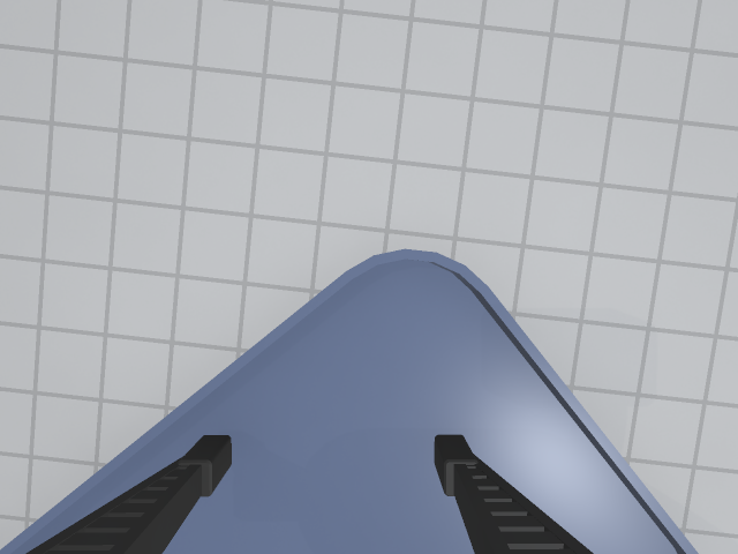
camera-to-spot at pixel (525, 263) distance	0.11m
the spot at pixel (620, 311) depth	0.11m
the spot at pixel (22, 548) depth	0.11m
